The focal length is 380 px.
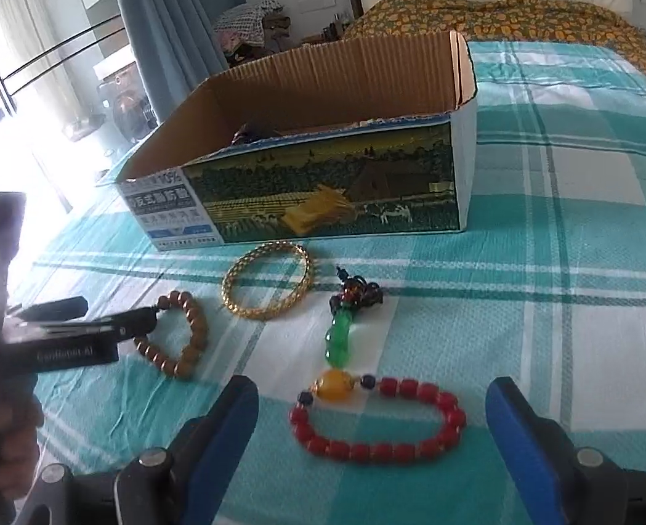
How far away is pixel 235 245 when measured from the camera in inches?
12.01

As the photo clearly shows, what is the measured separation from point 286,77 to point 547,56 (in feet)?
1.396

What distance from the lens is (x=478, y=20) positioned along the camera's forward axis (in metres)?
1.557

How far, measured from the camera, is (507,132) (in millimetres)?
317

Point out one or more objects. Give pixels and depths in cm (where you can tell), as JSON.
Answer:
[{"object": "gold bangle", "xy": [266, 289]}, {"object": "green pendant", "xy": [338, 337], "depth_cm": 20.3}, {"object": "green-and-white checked bedspread", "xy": [624, 344], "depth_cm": 14.8}, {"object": "open cardboard box", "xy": [316, 184], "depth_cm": 24.1}, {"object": "orange patterned quilt", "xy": [562, 18], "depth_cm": 139.4}]

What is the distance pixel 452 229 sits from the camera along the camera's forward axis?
241mm

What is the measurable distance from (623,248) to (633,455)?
0.137 m

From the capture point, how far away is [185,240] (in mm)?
317

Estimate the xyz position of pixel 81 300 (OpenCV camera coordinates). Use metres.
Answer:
(-0.219, 0.031, 0.290)

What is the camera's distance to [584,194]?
0.760ft

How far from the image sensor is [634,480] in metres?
0.052

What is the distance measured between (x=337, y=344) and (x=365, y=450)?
0.062 meters

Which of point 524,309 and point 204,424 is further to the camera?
point 524,309

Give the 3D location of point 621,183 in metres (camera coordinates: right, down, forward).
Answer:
(0.234, -0.067, 0.227)

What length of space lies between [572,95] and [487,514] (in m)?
0.447

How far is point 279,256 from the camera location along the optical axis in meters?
0.278

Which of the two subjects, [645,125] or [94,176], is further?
[94,176]
